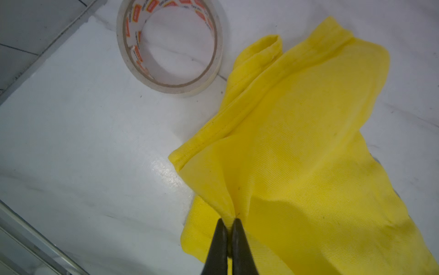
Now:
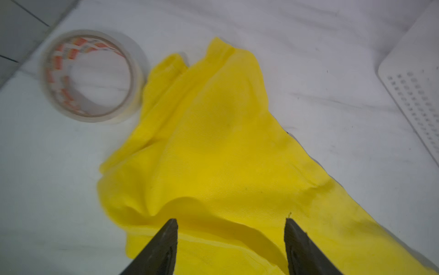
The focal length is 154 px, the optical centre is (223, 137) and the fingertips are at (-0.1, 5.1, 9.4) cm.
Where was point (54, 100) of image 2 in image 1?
[129, 58]
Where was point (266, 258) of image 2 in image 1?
out of view
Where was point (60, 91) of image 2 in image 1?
[134, 49]
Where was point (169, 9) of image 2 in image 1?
out of view
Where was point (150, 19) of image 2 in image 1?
out of view
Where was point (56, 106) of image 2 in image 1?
[130, 65]
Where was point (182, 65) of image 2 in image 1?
[280, 48]
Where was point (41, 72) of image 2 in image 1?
[121, 22]
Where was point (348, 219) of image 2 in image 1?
[421, 269]
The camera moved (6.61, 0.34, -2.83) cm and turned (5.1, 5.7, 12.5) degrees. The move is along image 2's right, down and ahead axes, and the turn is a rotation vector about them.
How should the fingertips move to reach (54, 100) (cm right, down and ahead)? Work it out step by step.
In image 1: (129, 58)
Lens distortion: small
Corrected for the turn = (129, 58) rotated by (-5.1, -5.7, -12.5) degrees = (96, 94)
Parallax in x = 96 - 54 = 42 px
Pixels from centre = 96 - 223 = -127 px
Depth = (focal length · move right - pixels from centre · move ahead) / parallax = (154 · 6.61 - (-127) · (-2.83)) / 42 = (1017.94 - 359.41) / 42 = 658.53 / 42 = 15.7 cm
Right of the camera ≈ -17.3 cm
Down from the camera ≈ -3.5 cm
From the fingertips = (right, down, depth) - fingertips = (-17.3, -3.5, 15.7) - (-0.1, 5.1, 9.4) = (-17.2, -8.6, 6.3) cm
Would closing now pinch that exact spot? no
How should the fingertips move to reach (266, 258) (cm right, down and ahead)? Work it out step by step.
In image 1: out of view, so can't triangulate
Depth ≈ 21.3 cm
Right of the camera ≈ 6.1 cm
Down from the camera ≈ 15.7 cm
From the fingertips = (right, down, depth) - fingertips = (6.1, 15.7, 21.3) - (-0.1, 5.1, 9.4) = (6.2, 10.6, 11.9) cm
Would closing now pinch that exact spot? no
